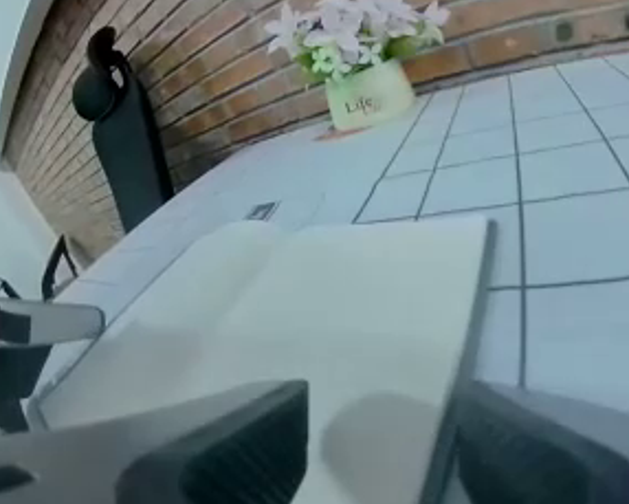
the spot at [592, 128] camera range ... 18.8cm
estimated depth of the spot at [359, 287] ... 17.4cm
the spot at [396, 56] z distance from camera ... 39.6cm
